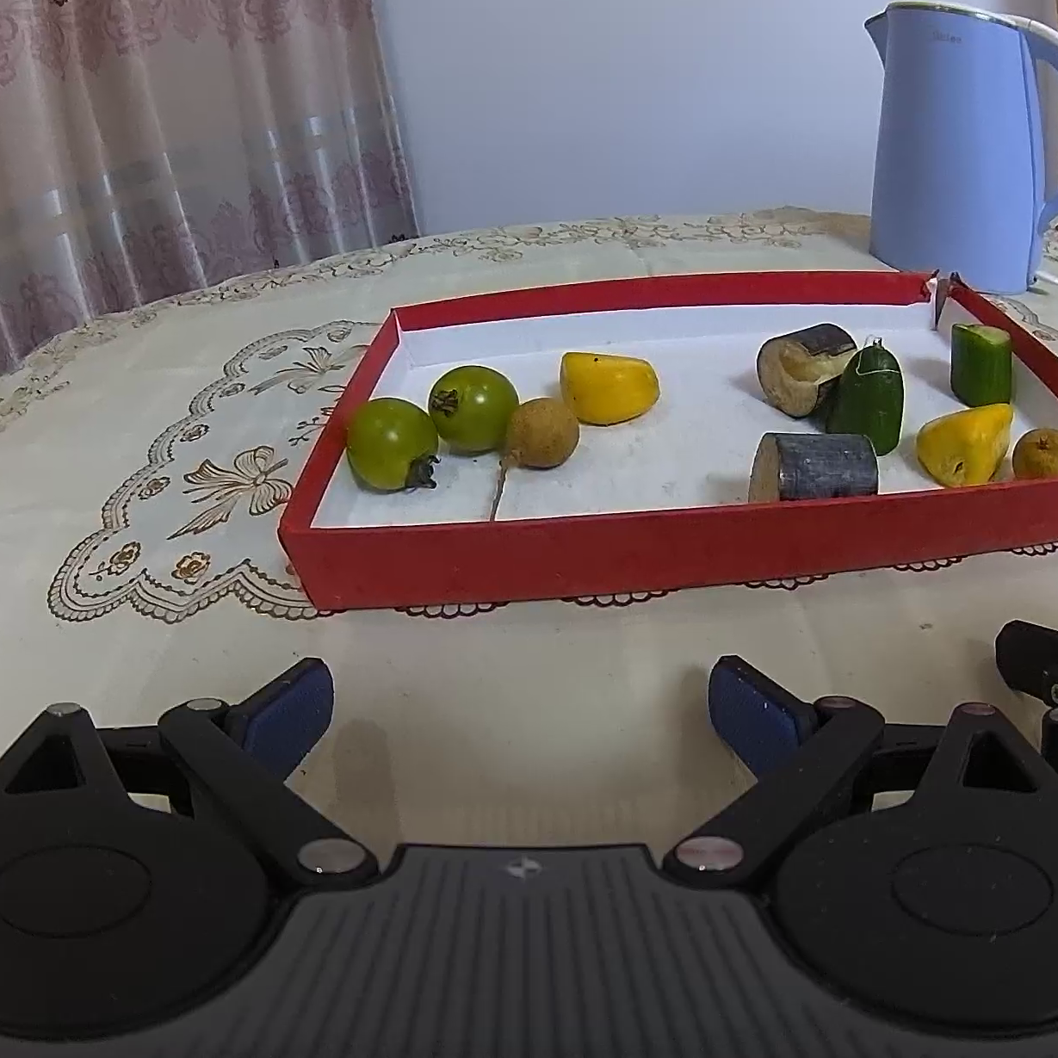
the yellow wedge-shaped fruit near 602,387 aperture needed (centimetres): 2.9
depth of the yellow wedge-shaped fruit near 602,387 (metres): 0.255
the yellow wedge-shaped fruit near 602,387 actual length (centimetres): 4.1
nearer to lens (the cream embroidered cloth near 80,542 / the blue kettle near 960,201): cream embroidered cloth
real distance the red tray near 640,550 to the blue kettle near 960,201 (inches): 16.7
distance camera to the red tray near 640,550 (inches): 6.9
